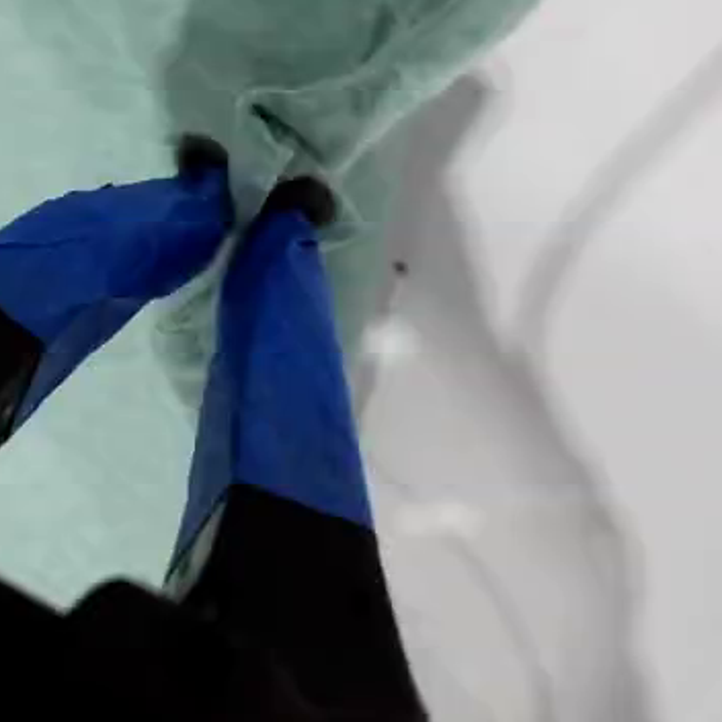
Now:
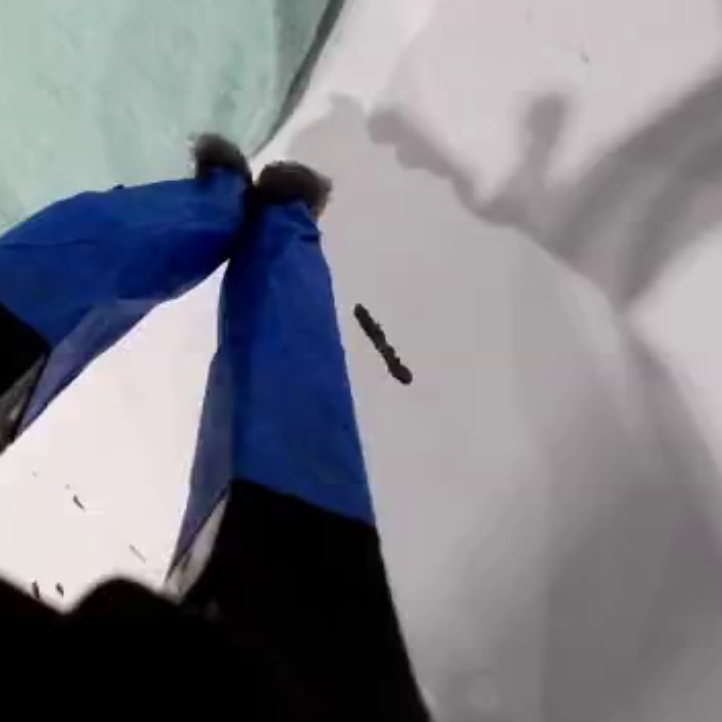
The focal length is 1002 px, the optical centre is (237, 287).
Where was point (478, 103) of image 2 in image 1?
[384, 506]
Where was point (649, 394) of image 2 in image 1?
[521, 662]
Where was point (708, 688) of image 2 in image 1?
out of view
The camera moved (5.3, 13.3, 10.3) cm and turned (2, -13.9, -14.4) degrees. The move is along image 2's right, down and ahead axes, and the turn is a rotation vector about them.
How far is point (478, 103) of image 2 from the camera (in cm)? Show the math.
In image 1: (384, 506)
Lens distortion: small
With the camera's turn undone = (384, 506) rotated by (-2, 13.9, 14.4) degrees = (577, 621)
Shift in y = 621 − 103 = 518 px
Pixels from centre = 621 − 287 = 334 px
Depth = (focal length × move down − pixels from centre × move ahead) / shift = (1002 × 13.3 − 334 × 10.3) / 518 = (13326.6 − 3440.2) / 518 = 9886.4 / 518 = 19.1 cm
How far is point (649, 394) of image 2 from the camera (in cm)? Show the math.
In image 1: (521, 662)
Lens distortion: small
With the camera's turn undone = (521, 662) rotated by (-2, 13.9, 14.4) degrees = (689, 838)
Shift in y = 838 − 394 = 444 px
Pixels from centre = 838 − 287 = 551 px
Depth = (focal length × move down − pixels from centre × move ahead) / shift = (1002 × 13.3 − 551 × 10.3) / 444 = (13326.6 − 5675.3) / 444 = 7651.3 / 444 = 17.2 cm
